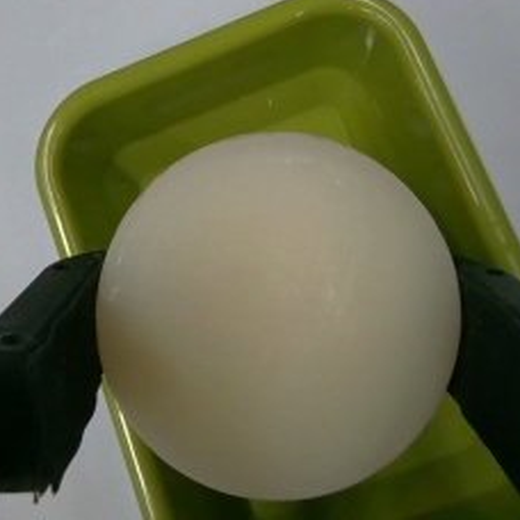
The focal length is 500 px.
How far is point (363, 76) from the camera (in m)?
0.12
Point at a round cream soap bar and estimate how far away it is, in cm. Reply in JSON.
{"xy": [279, 295], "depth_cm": 6.7}
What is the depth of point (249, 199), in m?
0.07
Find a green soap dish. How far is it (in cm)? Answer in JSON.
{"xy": [315, 69], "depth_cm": 12.5}
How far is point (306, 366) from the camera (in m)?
0.07
